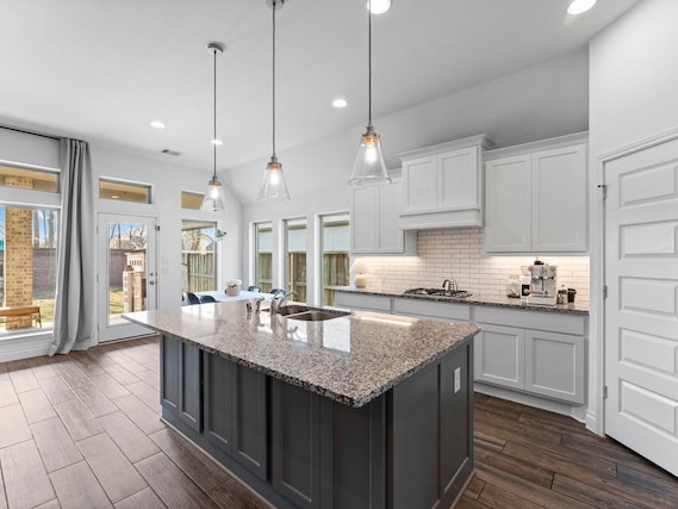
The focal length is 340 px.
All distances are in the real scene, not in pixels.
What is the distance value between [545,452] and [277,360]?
2117 millimetres

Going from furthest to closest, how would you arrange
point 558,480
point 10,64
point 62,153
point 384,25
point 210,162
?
point 210,162, point 62,153, point 10,64, point 384,25, point 558,480

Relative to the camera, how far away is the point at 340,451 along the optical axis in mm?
1489

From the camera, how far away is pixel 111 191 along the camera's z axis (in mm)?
5511

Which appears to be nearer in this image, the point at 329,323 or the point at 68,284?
the point at 329,323

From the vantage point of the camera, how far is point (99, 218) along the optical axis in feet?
17.4

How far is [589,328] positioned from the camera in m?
2.63

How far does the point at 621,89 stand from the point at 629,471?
2610 millimetres

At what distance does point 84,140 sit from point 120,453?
456 centimetres

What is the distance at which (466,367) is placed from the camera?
2036 mm

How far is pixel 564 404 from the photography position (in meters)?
2.84

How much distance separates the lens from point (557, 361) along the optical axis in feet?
9.16

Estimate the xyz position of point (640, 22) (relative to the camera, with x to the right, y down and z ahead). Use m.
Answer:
(2.04, -1.57, 2.20)

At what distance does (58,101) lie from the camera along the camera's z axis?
377 cm

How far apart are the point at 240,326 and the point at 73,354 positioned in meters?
4.13

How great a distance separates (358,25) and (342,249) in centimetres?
359

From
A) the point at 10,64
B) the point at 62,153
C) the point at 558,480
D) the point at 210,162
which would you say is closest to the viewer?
the point at 558,480

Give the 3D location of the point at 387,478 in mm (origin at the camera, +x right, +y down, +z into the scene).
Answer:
(203, 924, 1375)

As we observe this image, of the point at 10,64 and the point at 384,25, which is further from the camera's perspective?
the point at 10,64

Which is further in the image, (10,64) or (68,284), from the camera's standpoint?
(68,284)

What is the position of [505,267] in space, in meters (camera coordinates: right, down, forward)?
(1.85, 0.15, 3.65)

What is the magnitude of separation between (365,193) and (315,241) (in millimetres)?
1644

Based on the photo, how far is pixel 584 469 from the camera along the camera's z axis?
2.12 m
